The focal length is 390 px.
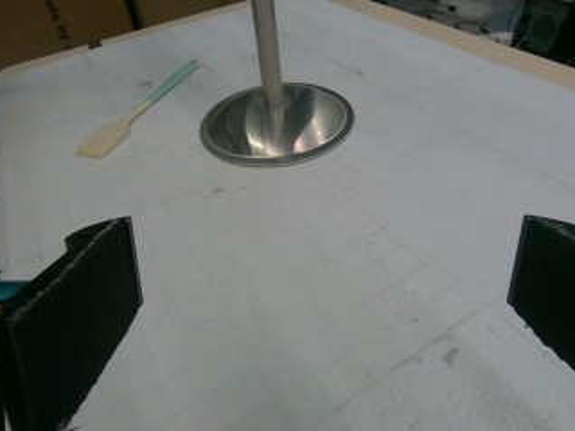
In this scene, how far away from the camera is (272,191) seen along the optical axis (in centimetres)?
30.0

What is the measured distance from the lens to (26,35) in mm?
1433

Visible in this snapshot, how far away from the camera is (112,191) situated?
1.045 ft

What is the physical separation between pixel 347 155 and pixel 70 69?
1.385 feet

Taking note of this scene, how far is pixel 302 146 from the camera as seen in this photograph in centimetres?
33.4

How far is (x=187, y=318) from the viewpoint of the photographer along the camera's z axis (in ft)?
0.737

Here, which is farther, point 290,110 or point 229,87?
point 229,87

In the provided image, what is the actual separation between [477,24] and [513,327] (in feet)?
7.399

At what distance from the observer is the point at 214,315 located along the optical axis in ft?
0.738

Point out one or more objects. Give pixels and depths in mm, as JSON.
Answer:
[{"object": "brush", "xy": [130, 112], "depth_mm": 415}]

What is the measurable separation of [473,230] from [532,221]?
0.592 ft

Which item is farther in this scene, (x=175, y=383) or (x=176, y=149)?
(x=176, y=149)

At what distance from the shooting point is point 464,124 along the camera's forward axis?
1.122ft

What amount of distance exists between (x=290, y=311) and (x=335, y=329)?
28mm

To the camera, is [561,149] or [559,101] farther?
[559,101]

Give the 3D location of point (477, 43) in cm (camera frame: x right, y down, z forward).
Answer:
(22.6, -20.5, 46.7)

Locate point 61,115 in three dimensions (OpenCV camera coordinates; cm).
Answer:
(-25.0, -11.1, 42.6)

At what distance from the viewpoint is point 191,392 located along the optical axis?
0.193m
